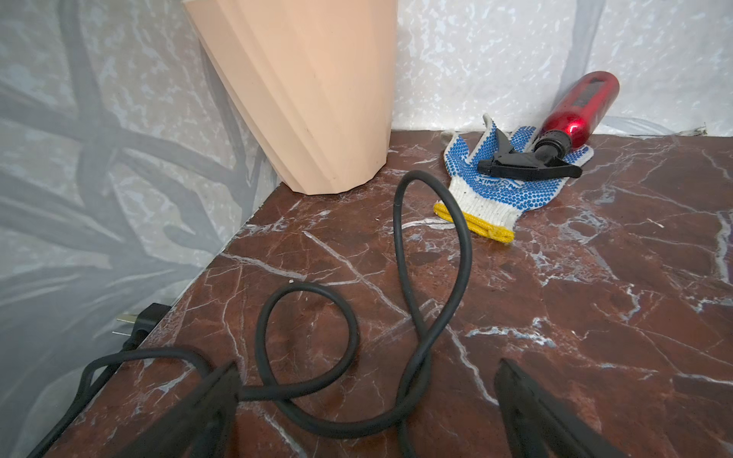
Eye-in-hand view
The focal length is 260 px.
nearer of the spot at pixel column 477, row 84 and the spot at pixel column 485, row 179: the spot at pixel column 485, row 179
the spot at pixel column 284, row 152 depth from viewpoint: 0.27 meters
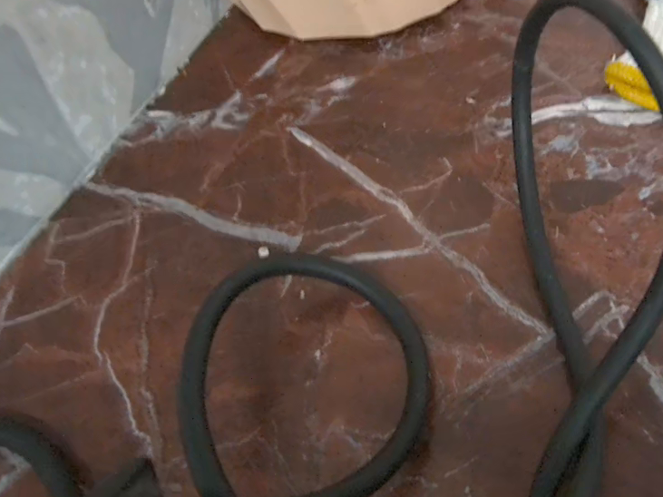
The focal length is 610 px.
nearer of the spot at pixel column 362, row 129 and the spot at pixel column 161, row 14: the spot at pixel column 362, row 129
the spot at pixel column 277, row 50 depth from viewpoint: 0.31 meters
